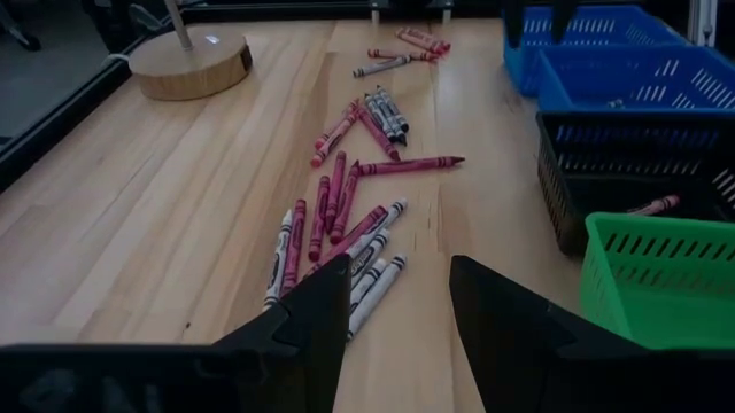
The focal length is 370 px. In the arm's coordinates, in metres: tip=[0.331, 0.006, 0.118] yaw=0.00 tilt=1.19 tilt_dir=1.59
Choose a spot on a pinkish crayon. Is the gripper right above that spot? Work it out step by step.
Pinkish crayon: pixel (655, 207)
Spot straight below the gripper: below the image
Gap right in the image: about 0.197 m
Gap up in the image: about 0.136 m
Image right, in the arm's axes = (cos(yaw), sin(yaw)) = (cos(0.00), sin(0.00)) = (1.000, 0.000)
Image up, in the arm's axes = (-sin(yaw), cos(yaw)) = (0.000, 1.000)
Move = gap right * image right + gap up * image up = 0.197 * (1.000, 0.000) + 0.136 * (0.000, 1.000) = (0.197, 0.136) m
New position = tip + move = (0.331, 0.006) + (0.197, 0.136) = (0.528, 0.142) m
Distance to move = sqrt(0.197^2 + 0.136^2) = 0.239 m
Lined up (within 0.02 m)? 0.239 >= 0.02, so no
